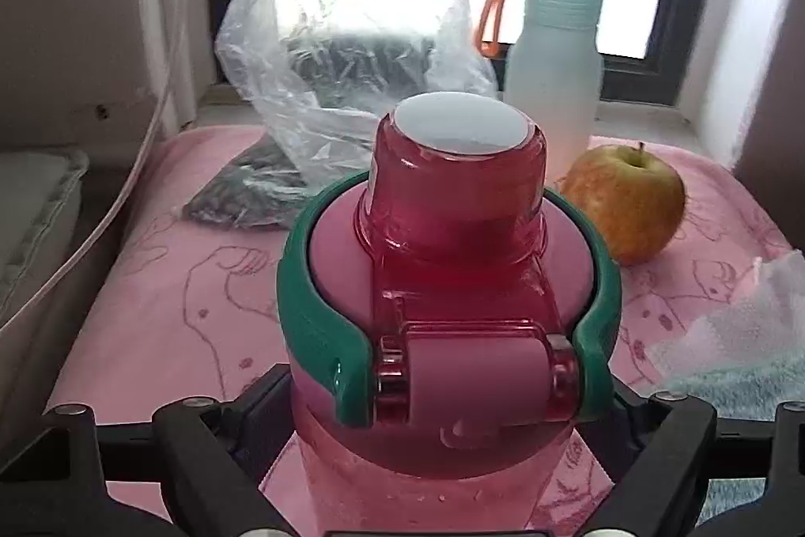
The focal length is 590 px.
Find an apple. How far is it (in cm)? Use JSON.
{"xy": [626, 201], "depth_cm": 34.0}
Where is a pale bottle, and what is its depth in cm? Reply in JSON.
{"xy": [551, 55], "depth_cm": 35.7}
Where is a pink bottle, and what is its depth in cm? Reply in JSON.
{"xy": [456, 245], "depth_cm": 9.4}
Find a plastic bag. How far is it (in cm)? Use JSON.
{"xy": [322, 48], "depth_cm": 32.4}
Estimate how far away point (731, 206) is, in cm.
45.1
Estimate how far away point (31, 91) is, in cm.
41.9
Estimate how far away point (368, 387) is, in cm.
9.0
